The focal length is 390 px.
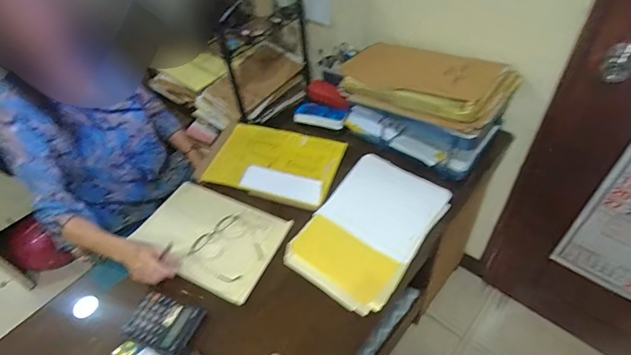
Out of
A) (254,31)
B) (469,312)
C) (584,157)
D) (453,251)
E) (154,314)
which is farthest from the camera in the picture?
(469,312)

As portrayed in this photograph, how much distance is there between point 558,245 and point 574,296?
205 millimetres

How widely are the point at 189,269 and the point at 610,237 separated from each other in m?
1.042

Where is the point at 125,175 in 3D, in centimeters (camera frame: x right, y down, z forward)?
(-49.8, -0.6, 103.3)

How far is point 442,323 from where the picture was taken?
53.55 inches

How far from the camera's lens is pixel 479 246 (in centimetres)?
139.9

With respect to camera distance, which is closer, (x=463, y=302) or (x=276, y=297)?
(x=276, y=297)

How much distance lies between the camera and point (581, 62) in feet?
2.731

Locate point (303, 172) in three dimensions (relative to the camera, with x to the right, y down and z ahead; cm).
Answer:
(-3.1, -1.3, 100.2)

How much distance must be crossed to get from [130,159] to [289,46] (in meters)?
0.725

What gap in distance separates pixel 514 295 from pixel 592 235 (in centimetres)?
43.3

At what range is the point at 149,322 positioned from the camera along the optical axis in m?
0.754

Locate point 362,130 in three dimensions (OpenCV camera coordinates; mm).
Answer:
(125, -125, 1053)

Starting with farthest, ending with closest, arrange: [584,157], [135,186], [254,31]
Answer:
[254,31], [135,186], [584,157]

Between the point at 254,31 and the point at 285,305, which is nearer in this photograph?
the point at 285,305

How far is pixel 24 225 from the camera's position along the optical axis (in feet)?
4.887

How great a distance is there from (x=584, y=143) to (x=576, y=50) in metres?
0.224

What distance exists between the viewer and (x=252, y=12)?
118.5 centimetres

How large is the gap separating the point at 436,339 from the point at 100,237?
1087 mm

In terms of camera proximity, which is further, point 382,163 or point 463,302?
point 463,302

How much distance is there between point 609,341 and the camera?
1.194m

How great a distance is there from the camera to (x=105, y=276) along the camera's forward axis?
0.877 m

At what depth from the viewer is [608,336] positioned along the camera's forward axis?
119.6cm
